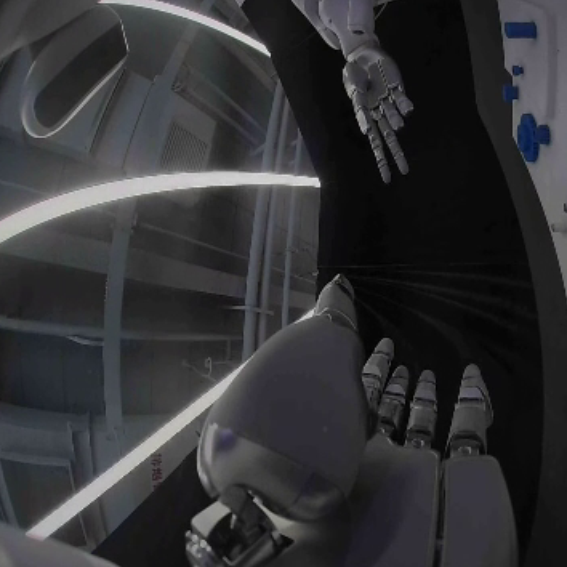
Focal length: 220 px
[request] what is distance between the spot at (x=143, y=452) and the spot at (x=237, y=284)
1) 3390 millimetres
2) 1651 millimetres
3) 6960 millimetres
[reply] 2
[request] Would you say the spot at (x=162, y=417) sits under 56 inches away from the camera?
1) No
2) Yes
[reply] 1
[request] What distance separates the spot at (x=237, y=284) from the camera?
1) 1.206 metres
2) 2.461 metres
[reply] 2
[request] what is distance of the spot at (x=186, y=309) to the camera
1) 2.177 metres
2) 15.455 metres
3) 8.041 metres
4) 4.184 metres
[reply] 1
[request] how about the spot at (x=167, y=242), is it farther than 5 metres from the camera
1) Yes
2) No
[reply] 2
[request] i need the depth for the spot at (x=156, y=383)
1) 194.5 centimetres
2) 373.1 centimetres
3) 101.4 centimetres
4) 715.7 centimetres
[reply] 1
